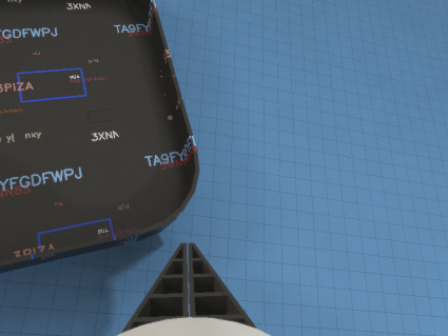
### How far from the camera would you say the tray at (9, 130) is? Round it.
The camera is 8 inches from the tray at (9, 130).

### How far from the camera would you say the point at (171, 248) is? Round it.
The camera is 8 inches from the point at (171, 248).

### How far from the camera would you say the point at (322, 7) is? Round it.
The camera is 13 inches from the point at (322, 7).

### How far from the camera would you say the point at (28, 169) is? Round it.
The camera is 7 inches from the point at (28, 169).

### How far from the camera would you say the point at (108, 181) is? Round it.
The camera is 8 inches from the point at (108, 181).

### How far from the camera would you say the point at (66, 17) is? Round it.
The camera is 9 inches from the point at (66, 17).

